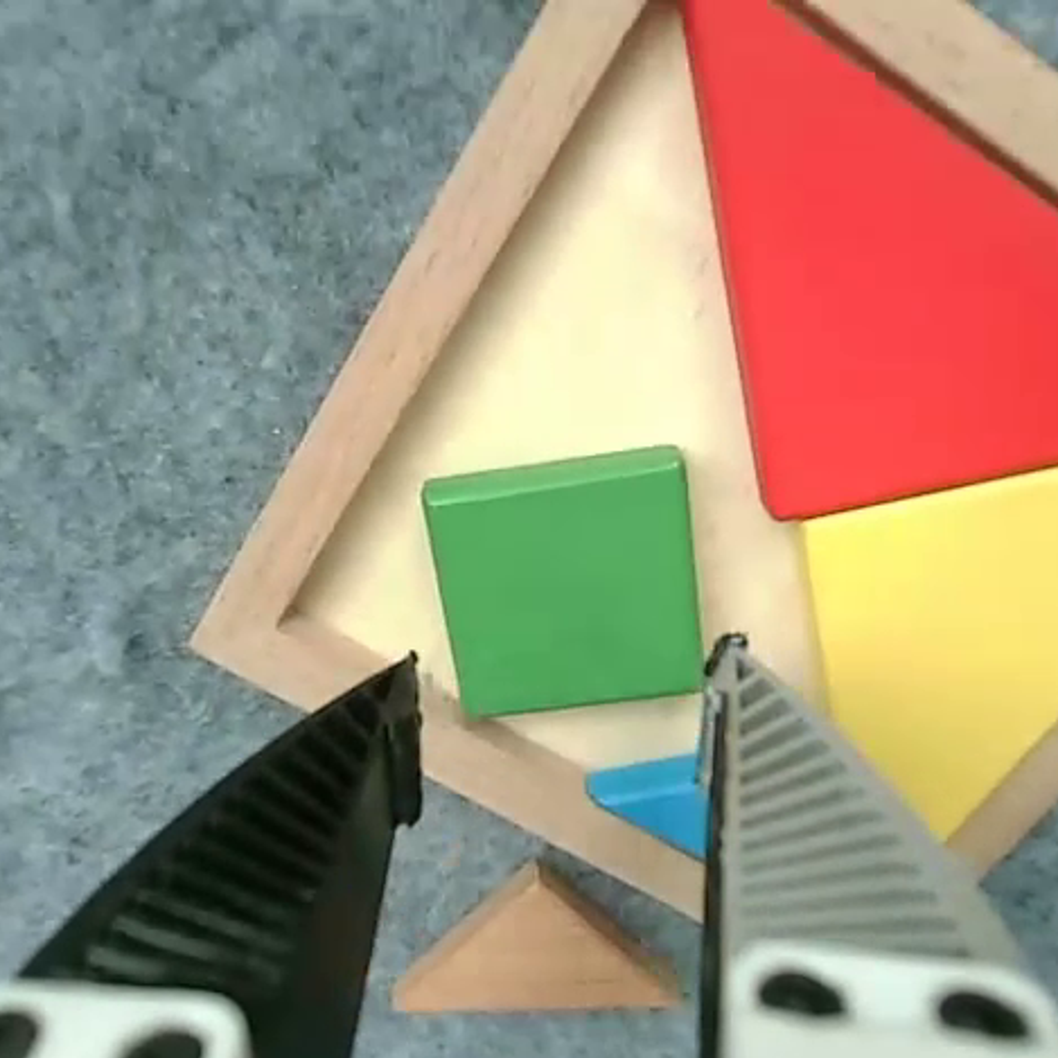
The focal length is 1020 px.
Input: For the part of the wooden tray seen at [362, 407] to be kept by the crop, which half of the frame should be trimmed off, right or left?
Output: right
Input: Which side edge, right or left, could the wooden tray seen at [362, 407] reach with the shorter sideways trip?
Output: left
